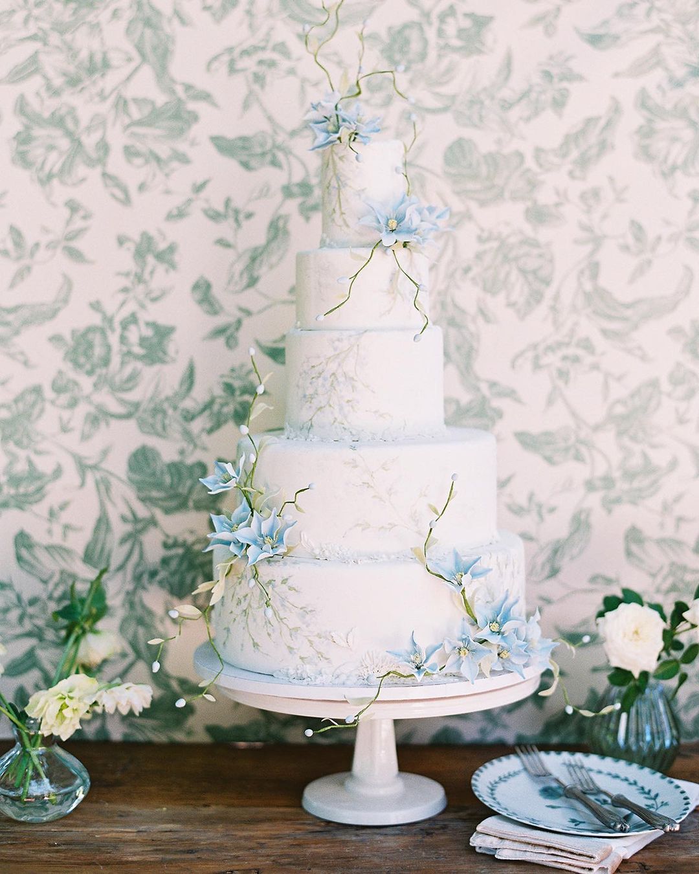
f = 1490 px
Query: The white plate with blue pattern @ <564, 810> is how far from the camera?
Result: Approximately 143.2 cm.
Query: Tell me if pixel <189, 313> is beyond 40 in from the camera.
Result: Yes.
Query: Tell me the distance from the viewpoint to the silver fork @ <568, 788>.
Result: Looks like 145.6 cm.
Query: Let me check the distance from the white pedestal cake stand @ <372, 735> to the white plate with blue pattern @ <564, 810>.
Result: I get 20.1 cm.
